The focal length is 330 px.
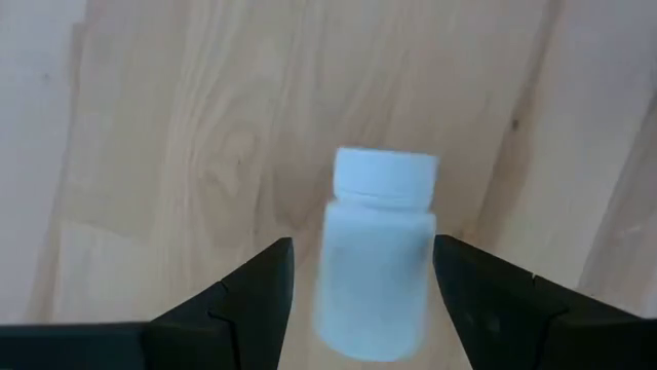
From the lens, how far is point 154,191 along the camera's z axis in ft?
0.497

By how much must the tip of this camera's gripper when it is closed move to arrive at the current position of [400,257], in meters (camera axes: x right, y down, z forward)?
(0.013, 0.004, 0.001)

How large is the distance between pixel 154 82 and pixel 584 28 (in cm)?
17.6

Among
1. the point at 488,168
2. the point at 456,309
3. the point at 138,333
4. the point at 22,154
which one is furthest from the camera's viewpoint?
the point at 22,154

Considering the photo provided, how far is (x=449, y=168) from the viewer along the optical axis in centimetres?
13.7

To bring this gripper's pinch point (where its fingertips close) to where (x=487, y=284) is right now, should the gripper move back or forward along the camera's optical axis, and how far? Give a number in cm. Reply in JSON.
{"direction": "back", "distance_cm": 3.5}

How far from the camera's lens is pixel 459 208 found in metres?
0.139

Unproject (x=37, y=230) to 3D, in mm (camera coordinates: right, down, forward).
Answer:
(-143, 21, 160)

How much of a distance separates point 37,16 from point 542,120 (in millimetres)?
220

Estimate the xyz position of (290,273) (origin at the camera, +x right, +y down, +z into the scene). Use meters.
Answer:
(-0.012, 0.025, 0.097)

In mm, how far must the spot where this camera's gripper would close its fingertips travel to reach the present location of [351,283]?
14

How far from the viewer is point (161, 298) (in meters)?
0.159

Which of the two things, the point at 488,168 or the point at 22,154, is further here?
the point at 22,154

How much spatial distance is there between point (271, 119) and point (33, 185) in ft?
0.398

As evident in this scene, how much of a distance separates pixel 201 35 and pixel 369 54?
0.234ft

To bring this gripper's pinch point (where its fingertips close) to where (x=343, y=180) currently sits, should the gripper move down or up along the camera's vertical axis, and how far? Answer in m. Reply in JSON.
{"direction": "up", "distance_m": 0.022}

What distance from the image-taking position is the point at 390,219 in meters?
0.109

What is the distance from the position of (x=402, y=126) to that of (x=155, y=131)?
109 mm

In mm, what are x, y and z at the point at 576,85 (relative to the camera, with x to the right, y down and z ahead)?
(95, -40, 128)

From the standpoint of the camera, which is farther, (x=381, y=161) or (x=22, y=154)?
(x=22, y=154)

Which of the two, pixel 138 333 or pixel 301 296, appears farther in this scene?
pixel 301 296

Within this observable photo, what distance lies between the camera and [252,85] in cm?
14.1

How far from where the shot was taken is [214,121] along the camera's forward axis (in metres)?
0.144

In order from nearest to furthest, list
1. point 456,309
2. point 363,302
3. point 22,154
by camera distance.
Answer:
1. point 456,309
2. point 363,302
3. point 22,154

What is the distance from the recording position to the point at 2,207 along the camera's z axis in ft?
0.527

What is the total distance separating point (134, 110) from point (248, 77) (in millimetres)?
55

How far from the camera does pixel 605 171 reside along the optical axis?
13.1cm
